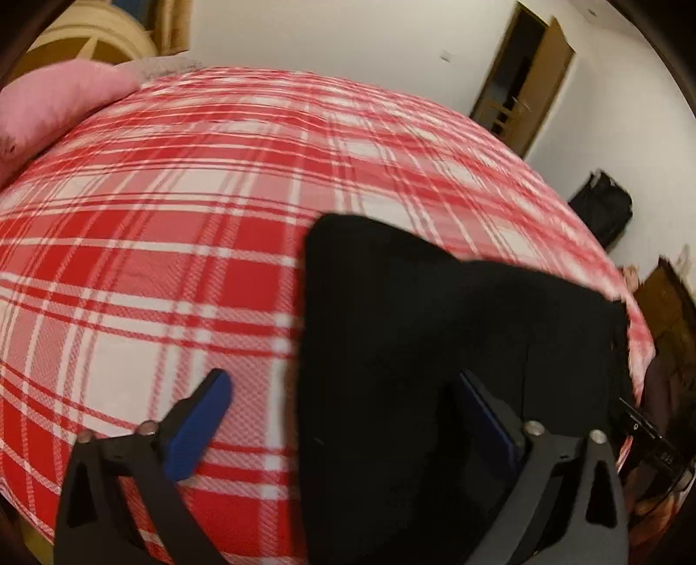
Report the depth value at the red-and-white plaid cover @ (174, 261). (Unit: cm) Around 13.6 cm.
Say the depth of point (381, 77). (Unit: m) Roughly 1.529 m from the viewpoint.
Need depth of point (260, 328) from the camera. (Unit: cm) Approximately 12.9 cm.
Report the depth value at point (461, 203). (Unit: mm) Roughly 285 mm from the viewpoint.
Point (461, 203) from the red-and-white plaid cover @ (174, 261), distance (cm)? ~30.2 cm
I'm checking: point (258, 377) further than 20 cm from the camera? no
